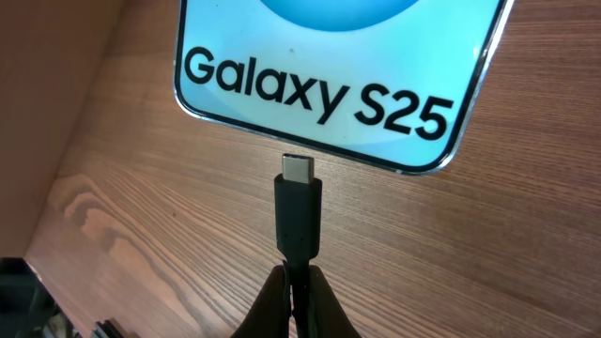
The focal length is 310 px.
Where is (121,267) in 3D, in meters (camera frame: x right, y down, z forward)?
(-0.292, 0.164, 0.501)

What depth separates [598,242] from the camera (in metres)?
0.21

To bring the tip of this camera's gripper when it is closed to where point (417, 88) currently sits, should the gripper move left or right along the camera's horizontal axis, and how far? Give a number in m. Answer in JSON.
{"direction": "right", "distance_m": 0.025}

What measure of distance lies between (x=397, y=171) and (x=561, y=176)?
248 millimetres

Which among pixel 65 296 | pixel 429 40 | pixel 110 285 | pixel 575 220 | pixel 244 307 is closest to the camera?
pixel 429 40

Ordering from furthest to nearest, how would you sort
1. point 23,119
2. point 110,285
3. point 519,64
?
point 23,119, point 110,285, point 519,64

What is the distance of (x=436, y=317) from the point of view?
254mm

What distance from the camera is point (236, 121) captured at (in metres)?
0.07

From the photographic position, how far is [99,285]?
0.52 meters

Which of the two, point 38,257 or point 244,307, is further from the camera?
point 38,257

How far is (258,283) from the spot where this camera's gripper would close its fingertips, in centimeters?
28.2

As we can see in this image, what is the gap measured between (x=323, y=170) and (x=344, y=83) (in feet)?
0.92

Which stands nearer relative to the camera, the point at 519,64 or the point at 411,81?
the point at 411,81

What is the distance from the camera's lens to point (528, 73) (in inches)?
10.37

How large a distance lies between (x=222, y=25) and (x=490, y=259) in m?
0.27

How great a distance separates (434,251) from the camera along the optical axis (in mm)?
267

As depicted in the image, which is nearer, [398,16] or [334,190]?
[398,16]

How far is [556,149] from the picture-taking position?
0.24 meters

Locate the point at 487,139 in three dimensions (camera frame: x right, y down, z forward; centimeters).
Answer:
(16.8, -2.5, 26.7)

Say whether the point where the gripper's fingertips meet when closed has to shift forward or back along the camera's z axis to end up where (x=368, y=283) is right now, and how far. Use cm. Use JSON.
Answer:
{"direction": "forward", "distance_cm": 19.5}

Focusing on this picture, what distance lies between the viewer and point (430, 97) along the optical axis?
0.203 feet

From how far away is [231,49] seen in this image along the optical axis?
0.235 feet

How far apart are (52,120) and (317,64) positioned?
85.6 centimetres

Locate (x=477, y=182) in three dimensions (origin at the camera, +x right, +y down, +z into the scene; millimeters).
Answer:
(156, 12, 263)

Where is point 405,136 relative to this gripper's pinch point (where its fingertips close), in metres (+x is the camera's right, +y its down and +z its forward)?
(0.023, -0.042, -0.030)

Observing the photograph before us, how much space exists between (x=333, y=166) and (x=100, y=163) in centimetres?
52.8
